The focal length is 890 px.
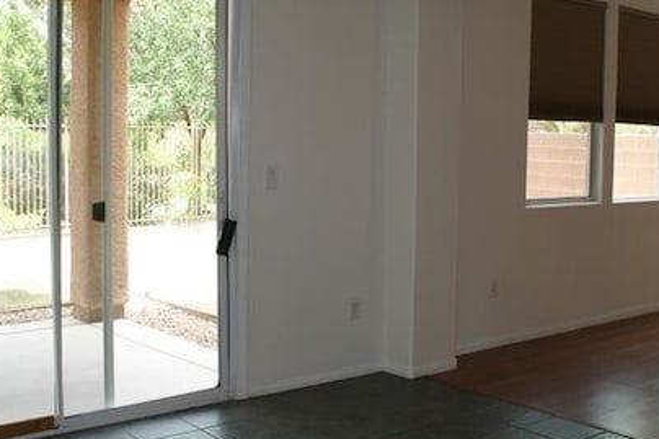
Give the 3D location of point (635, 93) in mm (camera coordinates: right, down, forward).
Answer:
(2239, -918, 6355)

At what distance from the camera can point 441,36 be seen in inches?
191

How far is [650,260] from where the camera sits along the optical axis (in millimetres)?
6632

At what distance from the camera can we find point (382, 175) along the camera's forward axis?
4.97m

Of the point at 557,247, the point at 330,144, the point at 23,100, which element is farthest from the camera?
the point at 557,247

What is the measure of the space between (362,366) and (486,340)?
3.16ft

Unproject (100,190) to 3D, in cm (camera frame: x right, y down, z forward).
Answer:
(-103, -13, 406)

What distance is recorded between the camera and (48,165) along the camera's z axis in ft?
12.8

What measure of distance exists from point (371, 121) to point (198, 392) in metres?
1.71

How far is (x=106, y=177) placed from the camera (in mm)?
4069

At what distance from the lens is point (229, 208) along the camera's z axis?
4441mm

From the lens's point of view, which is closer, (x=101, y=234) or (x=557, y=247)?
(x=101, y=234)

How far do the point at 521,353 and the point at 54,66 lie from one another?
3.21m

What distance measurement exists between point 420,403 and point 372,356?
0.64 metres

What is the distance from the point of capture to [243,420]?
418 cm

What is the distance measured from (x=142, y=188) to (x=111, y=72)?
1.80 feet

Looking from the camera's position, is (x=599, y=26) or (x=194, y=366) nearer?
(x=194, y=366)

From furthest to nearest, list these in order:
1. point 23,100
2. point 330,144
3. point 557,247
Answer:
point 557,247, point 330,144, point 23,100

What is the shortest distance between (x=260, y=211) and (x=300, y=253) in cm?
35

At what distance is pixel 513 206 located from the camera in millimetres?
5592

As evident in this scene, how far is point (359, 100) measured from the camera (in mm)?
4856

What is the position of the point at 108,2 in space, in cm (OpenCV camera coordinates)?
(-98, -97, 399)
